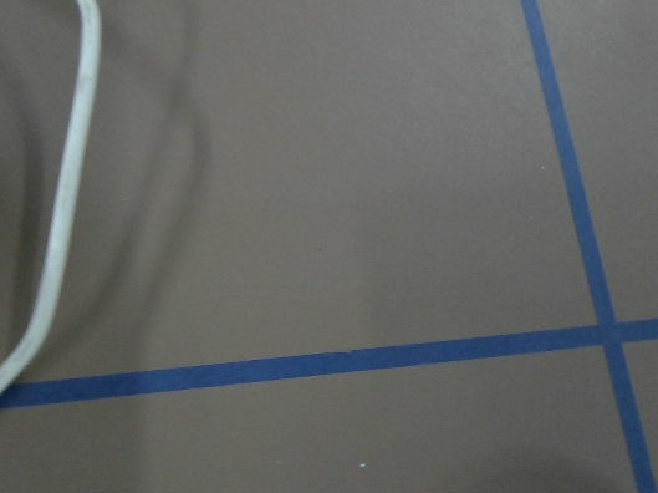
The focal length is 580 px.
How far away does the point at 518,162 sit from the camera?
0.312m

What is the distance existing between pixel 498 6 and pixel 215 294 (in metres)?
0.233

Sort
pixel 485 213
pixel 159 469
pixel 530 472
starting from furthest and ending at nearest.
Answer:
pixel 485 213 > pixel 530 472 > pixel 159 469

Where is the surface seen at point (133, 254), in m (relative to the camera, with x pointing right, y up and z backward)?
(-0.092, -0.004, -0.270)

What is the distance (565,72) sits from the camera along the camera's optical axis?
13.10 inches

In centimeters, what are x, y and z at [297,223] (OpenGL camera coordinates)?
(-1.5, 1.1, -28.6)

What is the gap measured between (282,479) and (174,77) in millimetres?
205

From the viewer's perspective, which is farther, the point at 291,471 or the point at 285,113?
the point at 285,113

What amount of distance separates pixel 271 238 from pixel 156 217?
57 millimetres

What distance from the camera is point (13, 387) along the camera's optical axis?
0.246 m

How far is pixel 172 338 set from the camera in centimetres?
26.2

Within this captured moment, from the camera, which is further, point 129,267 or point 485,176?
point 485,176

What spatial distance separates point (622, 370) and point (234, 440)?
18.9cm

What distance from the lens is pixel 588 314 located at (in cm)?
29.3

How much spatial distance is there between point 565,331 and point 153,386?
19.8cm

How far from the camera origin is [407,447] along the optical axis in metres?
0.263

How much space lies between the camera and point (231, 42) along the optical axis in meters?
0.310

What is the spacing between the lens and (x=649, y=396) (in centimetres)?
28.5

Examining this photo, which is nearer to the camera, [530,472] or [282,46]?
[530,472]

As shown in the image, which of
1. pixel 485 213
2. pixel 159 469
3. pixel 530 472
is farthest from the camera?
pixel 485 213

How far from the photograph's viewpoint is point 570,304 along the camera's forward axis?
0.961 ft

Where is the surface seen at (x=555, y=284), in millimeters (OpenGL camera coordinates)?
(114, -19, -295)
